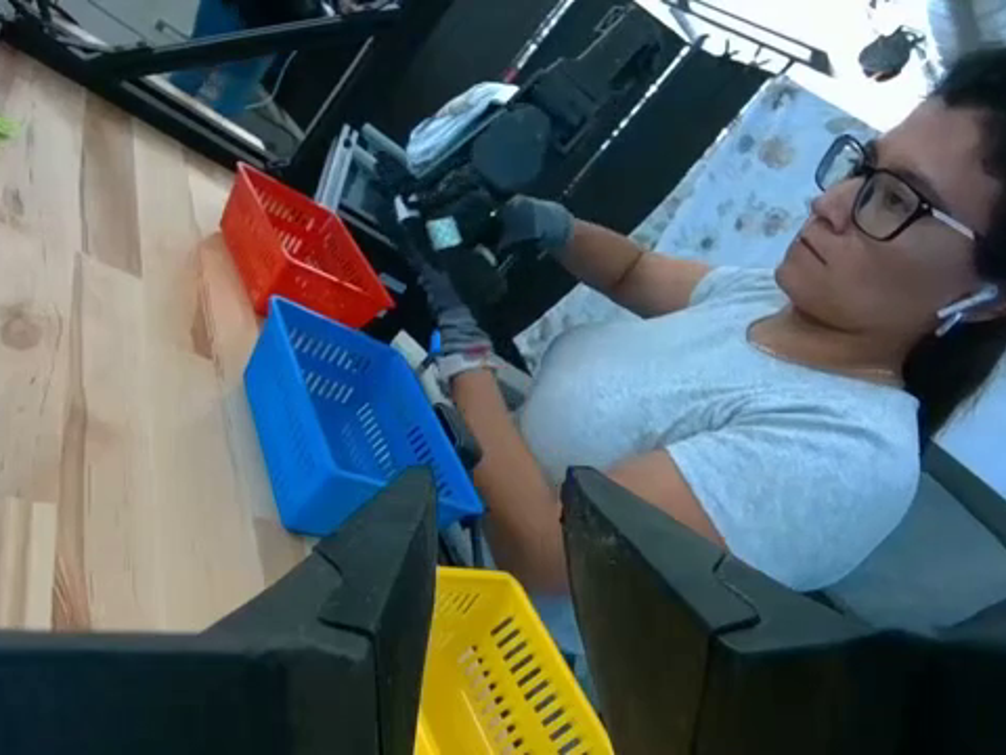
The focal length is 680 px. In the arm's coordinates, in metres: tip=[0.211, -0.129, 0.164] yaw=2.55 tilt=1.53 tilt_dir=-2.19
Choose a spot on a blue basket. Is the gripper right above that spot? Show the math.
Blue basket: at (344, 418)
Where the gripper would land: below the picture
Offset right in the picture ≈ 0.027 m
Offset up in the picture ≈ 0.341 m
Picture right, in the arm's axes = (cos(yaw), sin(yaw)) = (cos(2.55), sin(2.55)) = (-0.830, 0.558)
Picture up, in the arm's axes = (-sin(yaw), cos(yaw)) = (-0.558, -0.830)
Move = offset right × picture right + offset up × picture up = 0.027 × (-0.830, 0.558) + 0.341 × (-0.558, -0.830) = (-0.213, -0.268) m
Goal = tip + move = (0.211, -0.129) + (-0.213, -0.268) = (-0.002, -0.397) m
Distance to move = √((-0.213)² + (-0.268)²) = 0.342 m
Lined up (within 0.02 m)? 0.342 ≥ 0.02, so no
